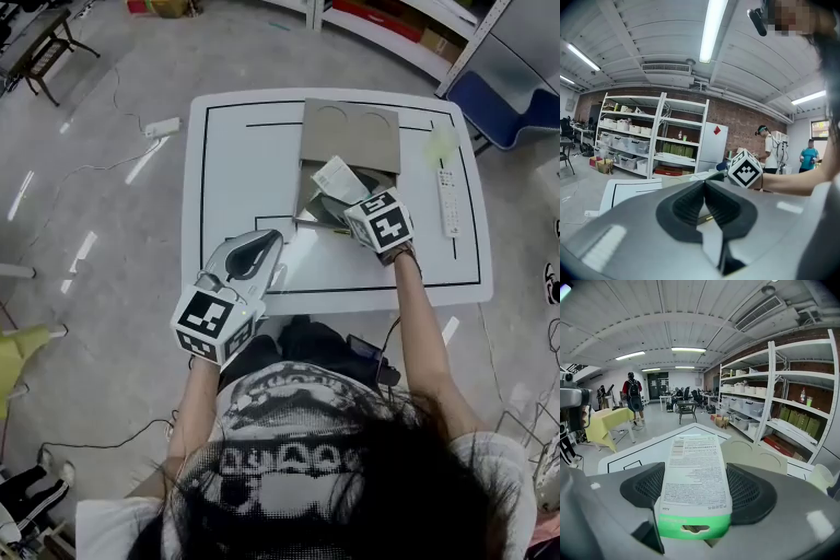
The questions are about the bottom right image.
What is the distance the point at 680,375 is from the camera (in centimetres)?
542.9

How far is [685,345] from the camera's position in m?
2.588

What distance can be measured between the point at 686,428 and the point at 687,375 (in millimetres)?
5932

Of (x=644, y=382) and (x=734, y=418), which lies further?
(x=644, y=382)

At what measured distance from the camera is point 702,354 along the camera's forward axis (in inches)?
111.39

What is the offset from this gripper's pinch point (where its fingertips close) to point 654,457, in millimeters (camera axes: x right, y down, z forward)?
(-160, 88, 173)

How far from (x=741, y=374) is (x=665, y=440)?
84.40 inches

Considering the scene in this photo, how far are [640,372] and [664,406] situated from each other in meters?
3.067

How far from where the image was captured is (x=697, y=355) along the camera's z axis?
12.037 feet

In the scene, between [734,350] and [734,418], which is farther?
[734,350]

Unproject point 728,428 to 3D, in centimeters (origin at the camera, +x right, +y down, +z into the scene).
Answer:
(82.5, 24.6, 235.7)

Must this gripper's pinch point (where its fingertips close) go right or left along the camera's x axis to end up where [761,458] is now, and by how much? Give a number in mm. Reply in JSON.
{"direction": "right", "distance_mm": 220}

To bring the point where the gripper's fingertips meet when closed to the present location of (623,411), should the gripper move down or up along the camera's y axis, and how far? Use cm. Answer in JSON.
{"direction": "up", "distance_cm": 21.8}

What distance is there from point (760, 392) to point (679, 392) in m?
3.465

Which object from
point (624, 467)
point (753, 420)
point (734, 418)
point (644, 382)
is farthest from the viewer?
point (644, 382)

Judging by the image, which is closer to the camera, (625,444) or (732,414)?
(625,444)

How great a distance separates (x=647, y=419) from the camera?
111.39 inches

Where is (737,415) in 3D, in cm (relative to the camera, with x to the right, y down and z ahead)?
(100.3, -12.5, 209.0)

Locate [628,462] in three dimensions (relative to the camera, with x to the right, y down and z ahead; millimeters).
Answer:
(-264, 160, 224)

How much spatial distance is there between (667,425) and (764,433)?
100.56 inches

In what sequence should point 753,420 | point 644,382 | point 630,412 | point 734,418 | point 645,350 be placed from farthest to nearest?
point 644,382 > point 645,350 > point 734,418 > point 753,420 > point 630,412

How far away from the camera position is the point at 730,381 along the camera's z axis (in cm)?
271.4

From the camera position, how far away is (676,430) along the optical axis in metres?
0.475

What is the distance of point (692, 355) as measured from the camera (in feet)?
11.968

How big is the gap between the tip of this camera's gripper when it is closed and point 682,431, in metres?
0.383

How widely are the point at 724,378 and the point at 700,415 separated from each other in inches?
65.55

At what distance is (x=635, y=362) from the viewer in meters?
3.406
